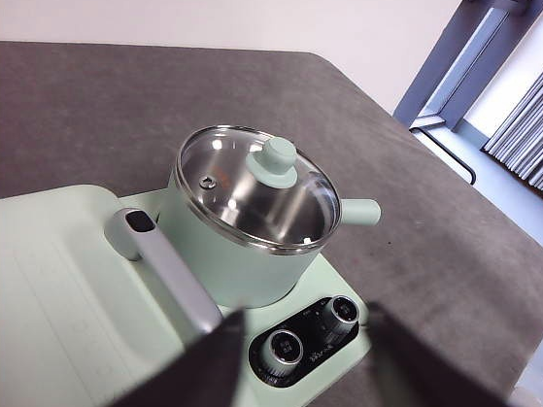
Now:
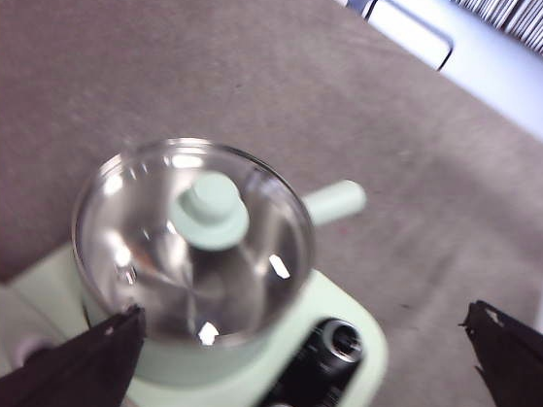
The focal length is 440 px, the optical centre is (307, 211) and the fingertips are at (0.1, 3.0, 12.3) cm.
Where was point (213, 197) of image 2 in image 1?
[280, 150]
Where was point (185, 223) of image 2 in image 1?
[255, 166]
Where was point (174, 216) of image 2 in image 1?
[248, 162]
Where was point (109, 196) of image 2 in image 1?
[205, 144]
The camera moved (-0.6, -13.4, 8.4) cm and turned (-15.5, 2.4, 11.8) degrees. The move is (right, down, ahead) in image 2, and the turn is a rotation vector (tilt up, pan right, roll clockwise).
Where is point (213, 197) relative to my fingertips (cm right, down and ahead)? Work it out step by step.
Match in image 1: (280, 150)
Lens distortion: small
With the camera's turn undone = (280, 150) rotated by (15.5, -2.4, -11.8) degrees = (233, 31)
Disparity in y = 31 - 197 = -166 px
Pixels from centre = 31 - 211 = -180 px
Depth = (focal length * move down - pixels from centre * move ahead) / disparity = (440 * (-13.4) - (-180) * 8.4) / (-166) = (-5896 - (-1512)) / (-166) = -4384 / (-166) = 26.4 cm
Right of the camera = (x - centre x) * depth / focal length = (213 - 307) * 26.4 / 440 = -5.6 cm
Down from the camera = (y - centre y) * depth / focal length = (197 - 211) * 26.4 / 440 = -0.8 cm
Offset = (right, down, depth) - fingertips = (-5.6, -0.8, 26.4) - (0.1, 3.0, 12.3) = (-5.7, -3.8, 14.1) cm
Between the fingers? no
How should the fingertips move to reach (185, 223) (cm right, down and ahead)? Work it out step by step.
Match in image 1: (255, 166)
Lens distortion: small
With the camera's turn undone = (255, 166) rotated by (15.5, -2.4, -11.8) degrees = (211, 54)
Disparity in y = 54 - 223 = -169 px
Pixels from centre = 54 - 211 = -157 px
Depth = (focal length * move down - pixels from centre * move ahead) / disparity = (440 * (-13.4) - (-157) * 8.4) / (-169) = (-5896 - (-1318.8)) / (-169) = -4577.2 / (-169) = 27.1 cm
Right of the camera = (x - centre x) * depth / focal length = (185 - 307) * 27.1 / 440 = -7.5 cm
Down from the camera = (y - centre y) * depth / focal length = (223 - 211) * 27.1 / 440 = 0.7 cm
Offset = (right, down, depth) - fingertips = (-7.5, 0.7, 27.1) - (0.1, 3.0, 12.3) = (-7.6, -2.3, 14.8) cm
Between the fingers? no
